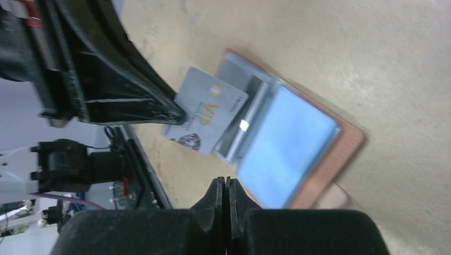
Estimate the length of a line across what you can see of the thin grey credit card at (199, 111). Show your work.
True size ≈ 5.4 cm
Opposite edges: (175, 100), (228, 125)
Size in the image = √((228 − 175)² + (125 − 100)²) = 59 px
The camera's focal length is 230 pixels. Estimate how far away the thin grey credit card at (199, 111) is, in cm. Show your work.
Distance = focal length × true size ÷ size in the image = 230 × 5.4 ÷ 59 = 21.1 cm
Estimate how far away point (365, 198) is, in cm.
14.9
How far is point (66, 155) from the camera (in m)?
0.40
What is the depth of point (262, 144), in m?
0.20
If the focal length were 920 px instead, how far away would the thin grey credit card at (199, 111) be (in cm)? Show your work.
Distance = focal length × true size ÷ size in the image = 920 × 5.4 ÷ 59 = 84.2 cm
